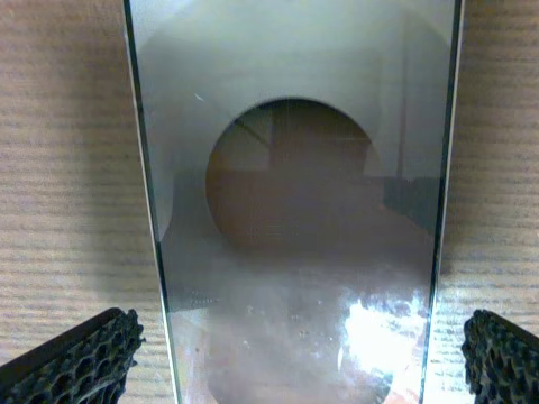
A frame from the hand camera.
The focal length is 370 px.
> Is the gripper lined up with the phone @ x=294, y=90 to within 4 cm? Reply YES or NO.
NO
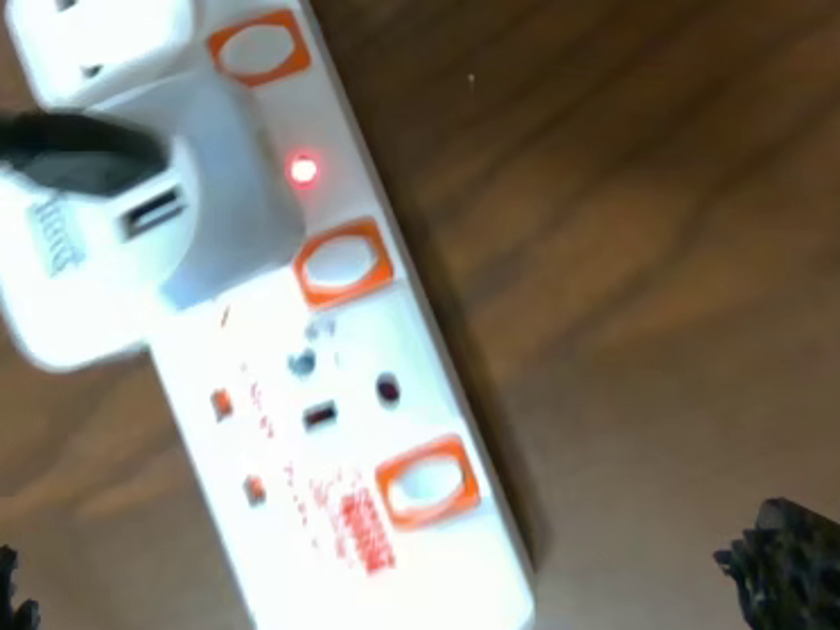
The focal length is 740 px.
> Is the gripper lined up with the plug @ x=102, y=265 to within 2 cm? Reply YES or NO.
NO
